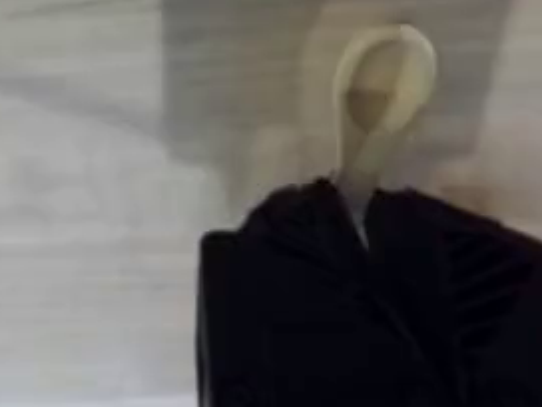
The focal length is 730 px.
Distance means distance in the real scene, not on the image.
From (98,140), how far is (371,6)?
99 millimetres

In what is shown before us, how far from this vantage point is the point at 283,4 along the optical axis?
0.22 meters

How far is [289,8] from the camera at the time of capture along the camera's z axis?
0.22 meters

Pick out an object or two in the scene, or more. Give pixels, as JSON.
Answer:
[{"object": "pale wooden spoon", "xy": [383, 86]}]

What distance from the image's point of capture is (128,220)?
26.4cm

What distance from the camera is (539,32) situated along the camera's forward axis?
23.6cm

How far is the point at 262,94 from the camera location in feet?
0.78

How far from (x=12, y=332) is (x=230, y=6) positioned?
0.538 feet

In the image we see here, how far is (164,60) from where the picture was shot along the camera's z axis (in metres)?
0.23

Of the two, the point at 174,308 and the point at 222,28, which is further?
the point at 174,308

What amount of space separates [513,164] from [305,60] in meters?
0.09

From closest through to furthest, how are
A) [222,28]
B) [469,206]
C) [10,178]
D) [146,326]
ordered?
[222,28] < [10,178] < [469,206] < [146,326]

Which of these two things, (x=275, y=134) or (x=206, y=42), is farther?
(x=275, y=134)

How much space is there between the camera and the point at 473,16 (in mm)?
230

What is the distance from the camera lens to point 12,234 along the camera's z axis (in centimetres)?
26.1

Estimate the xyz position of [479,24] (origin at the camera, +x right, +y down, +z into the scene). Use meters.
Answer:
(0.064, -0.056, 0.232)

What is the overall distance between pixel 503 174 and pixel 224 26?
0.383ft

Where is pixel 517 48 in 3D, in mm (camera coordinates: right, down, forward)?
(78, -50, 239)
